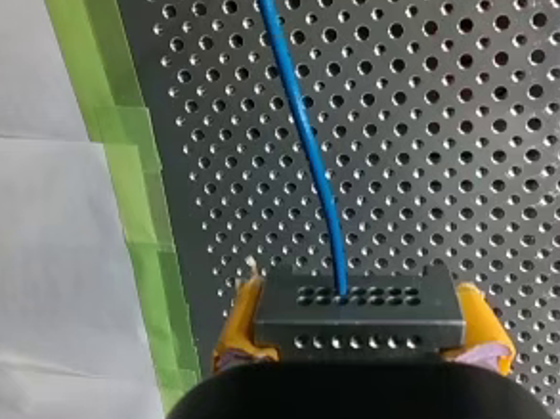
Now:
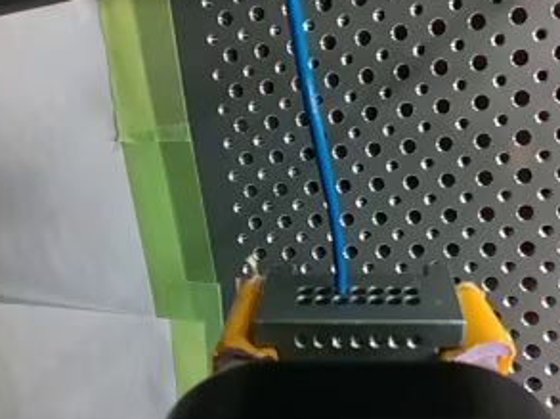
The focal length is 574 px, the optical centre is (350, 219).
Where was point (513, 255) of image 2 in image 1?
[419, 70]
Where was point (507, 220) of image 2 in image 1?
[414, 36]
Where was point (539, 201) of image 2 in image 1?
[443, 16]
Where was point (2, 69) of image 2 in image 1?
out of view
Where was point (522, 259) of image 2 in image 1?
[427, 73]
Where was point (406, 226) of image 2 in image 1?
[322, 45]
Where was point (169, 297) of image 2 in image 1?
[100, 122]
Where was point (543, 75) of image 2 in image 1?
out of view
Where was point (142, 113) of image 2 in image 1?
out of view
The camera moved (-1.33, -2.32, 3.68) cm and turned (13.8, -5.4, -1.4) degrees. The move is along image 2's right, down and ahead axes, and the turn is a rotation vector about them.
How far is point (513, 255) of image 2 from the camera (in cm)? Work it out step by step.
Match in image 1: (419, 70)
Lens distortion: small
Without the rotation = (419, 70) rotated by (-13.8, 5.4, 1.4) degrees = (474, 213)
Parallax in y = 213 - 255 = -42 px
Pixels from centre = 213 - 219 = -6 px
Depth = (focal length × move down - pixels from centre × move ahead) / parallax = (574 × (-2.32) - (-6) × 3.68) / (-42) = (-1331.68 - (-22.08)) / (-42) = -1309.6 / (-42) = 31.2 cm
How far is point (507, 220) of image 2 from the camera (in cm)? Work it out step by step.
Match in image 1: (414, 36)
Lens distortion: small
Without the rotation = (414, 36) rotated by (-13.8, 5.4, 1.4) degrees = (468, 181)
Parallax in x = 468 - 507 = -39 px
Pixels from centre = 468 - 350 = 118 px
Depth = (focal length × move right - pixels from centre × move ahead) / parallax = (574 × (-1.33) - 118 × 3.68) / (-39) = (-763.42 - 434.24) / (-39) = -1197.66 / (-39) = 30.7 cm
